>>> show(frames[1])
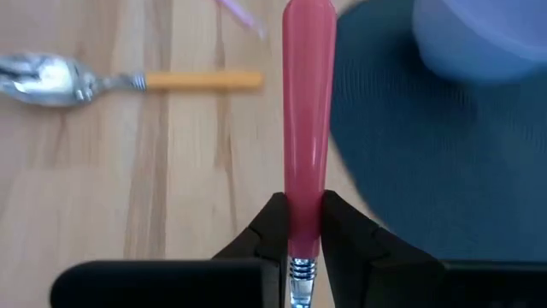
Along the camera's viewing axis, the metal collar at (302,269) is 10.3 centimeters out.
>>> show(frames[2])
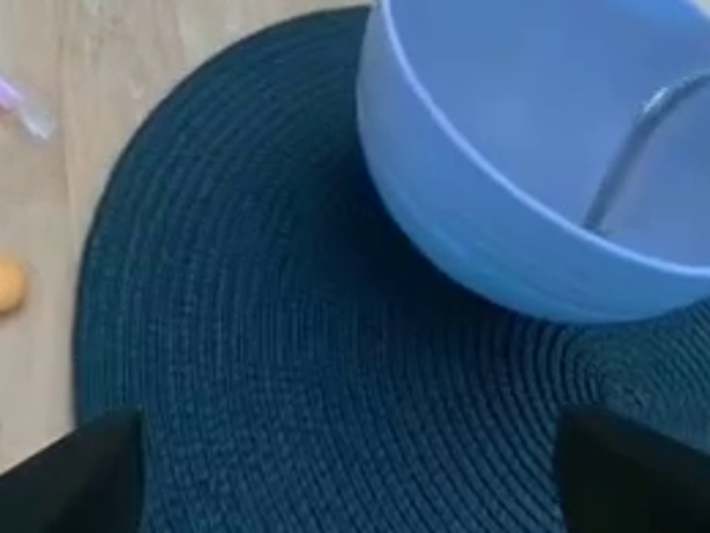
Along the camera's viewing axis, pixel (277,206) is 30.0 centimeters out.
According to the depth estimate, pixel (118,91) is 30.4 centimeters from the camera.
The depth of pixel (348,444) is 26.0 centimeters.
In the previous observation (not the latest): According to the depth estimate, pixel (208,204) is 19.7 centimeters from the camera.
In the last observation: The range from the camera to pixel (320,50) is 35.7 centimeters.
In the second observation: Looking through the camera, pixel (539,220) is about 23.9 centimeters away.
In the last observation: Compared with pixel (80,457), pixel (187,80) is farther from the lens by 23.2 centimeters.
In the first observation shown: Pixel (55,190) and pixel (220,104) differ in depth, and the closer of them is pixel (55,190).
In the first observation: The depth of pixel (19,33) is 22.3 centimeters.
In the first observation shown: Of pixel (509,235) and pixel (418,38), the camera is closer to pixel (509,235).
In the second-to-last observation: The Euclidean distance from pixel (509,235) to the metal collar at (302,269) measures 23.3 centimeters.
